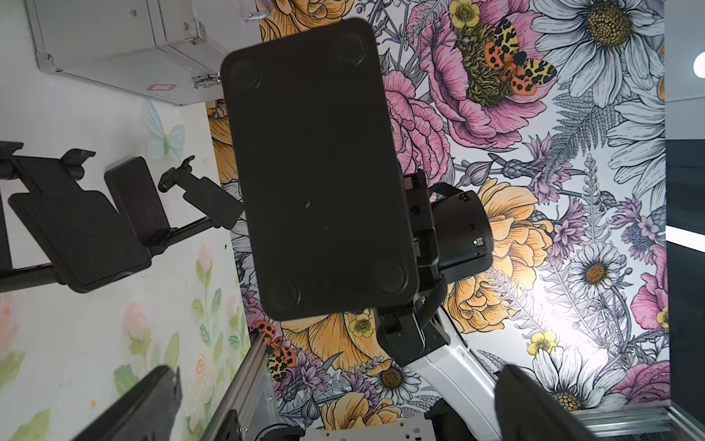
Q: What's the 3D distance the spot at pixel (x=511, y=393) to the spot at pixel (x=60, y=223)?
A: About 25.3 centimeters.
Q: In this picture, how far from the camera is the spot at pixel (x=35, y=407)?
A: About 27.6 centimeters.
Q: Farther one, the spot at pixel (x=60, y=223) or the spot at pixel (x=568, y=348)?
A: The spot at pixel (x=568, y=348).
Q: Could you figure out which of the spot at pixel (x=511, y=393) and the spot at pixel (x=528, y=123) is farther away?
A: The spot at pixel (x=528, y=123).
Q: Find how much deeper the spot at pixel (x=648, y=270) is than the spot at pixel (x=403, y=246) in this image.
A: About 66.0 centimeters.
